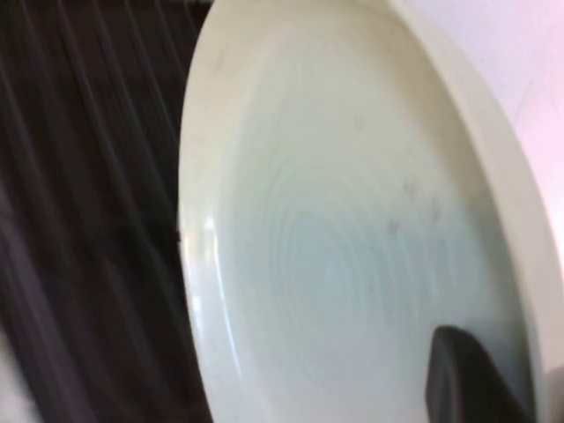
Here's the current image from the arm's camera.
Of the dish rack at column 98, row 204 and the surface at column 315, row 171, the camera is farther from the dish rack at column 98, row 204.
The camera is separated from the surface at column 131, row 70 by forty-six centimetres.
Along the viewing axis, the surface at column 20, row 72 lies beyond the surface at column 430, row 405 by twenty-nine centimetres.
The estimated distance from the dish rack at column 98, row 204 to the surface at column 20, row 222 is six centimetres.
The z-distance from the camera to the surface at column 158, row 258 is forty-two centimetres.
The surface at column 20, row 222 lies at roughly thirty-seven centimetres from the camera.
